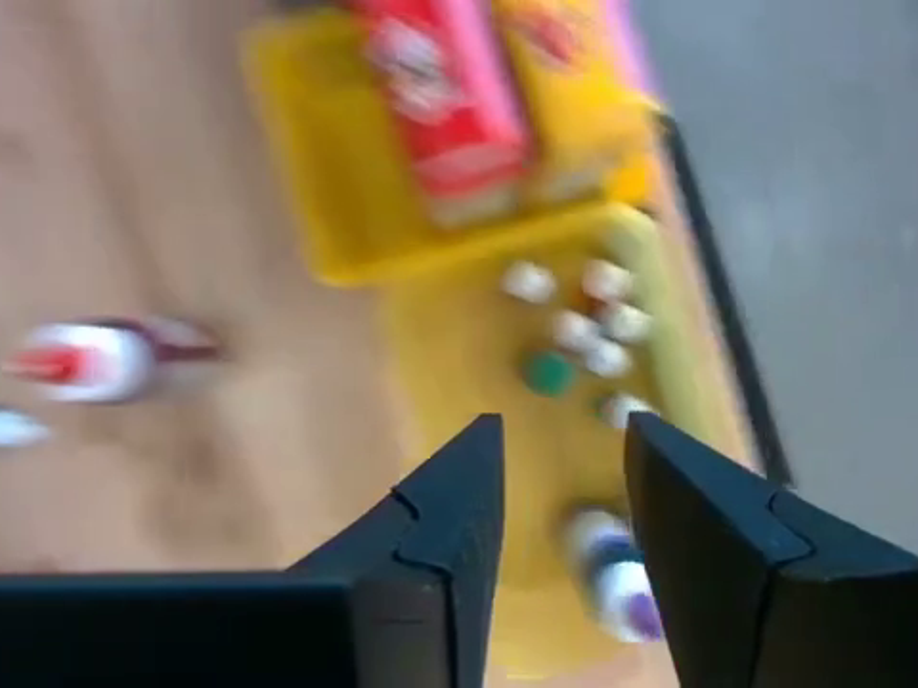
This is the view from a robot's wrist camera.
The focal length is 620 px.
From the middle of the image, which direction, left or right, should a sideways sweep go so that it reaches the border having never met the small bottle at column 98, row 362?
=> right
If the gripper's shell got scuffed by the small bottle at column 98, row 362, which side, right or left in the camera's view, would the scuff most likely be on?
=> left
